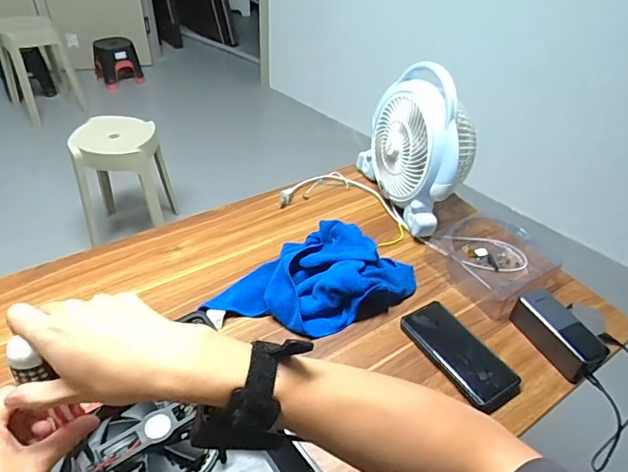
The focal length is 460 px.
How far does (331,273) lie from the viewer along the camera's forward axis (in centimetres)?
67.1

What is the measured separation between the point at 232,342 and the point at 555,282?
2.142 ft

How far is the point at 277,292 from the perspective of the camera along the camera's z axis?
675 mm

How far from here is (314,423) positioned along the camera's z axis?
0.33 meters

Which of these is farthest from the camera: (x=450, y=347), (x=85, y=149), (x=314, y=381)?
(x=85, y=149)

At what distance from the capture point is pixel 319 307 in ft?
2.19

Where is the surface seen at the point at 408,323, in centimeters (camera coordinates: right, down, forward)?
(13.8, 12.7, 66.9)

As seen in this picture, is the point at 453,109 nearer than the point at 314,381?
No

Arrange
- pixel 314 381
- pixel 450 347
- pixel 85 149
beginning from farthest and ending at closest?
pixel 85 149, pixel 450 347, pixel 314 381

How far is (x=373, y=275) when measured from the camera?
68.9 centimetres

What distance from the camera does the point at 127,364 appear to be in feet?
1.06

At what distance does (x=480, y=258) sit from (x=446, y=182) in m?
0.15

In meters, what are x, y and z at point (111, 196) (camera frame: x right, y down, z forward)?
(-0.817, -0.160, 1.912)

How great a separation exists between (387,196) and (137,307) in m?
0.62

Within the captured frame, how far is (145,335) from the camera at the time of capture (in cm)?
33.6

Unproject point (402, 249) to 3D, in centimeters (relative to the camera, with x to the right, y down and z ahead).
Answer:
(15.6, 2.4, 80.8)

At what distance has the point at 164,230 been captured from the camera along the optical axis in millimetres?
808

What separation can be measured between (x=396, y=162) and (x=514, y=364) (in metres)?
0.40

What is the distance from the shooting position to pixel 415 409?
33.1cm

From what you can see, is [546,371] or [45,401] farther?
[546,371]

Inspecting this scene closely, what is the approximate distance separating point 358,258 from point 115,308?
0.40m

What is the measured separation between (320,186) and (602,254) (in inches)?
60.90

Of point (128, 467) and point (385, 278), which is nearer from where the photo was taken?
point (128, 467)
